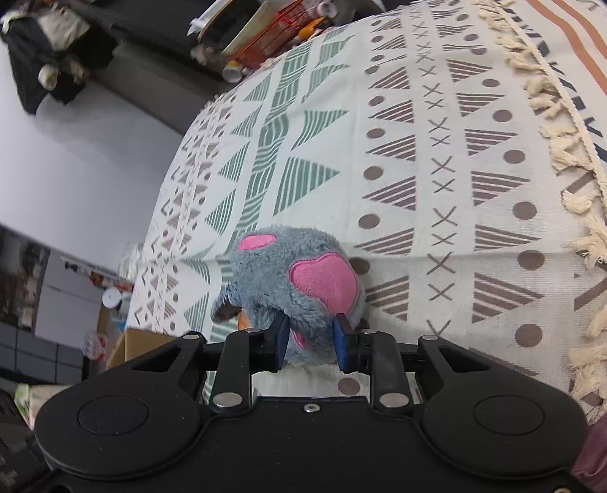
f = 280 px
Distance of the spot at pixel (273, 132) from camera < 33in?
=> yes
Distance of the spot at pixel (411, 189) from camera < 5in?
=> no
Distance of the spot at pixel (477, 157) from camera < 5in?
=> no
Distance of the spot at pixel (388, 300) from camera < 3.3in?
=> no
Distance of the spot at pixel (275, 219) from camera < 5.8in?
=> no
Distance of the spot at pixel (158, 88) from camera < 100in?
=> yes
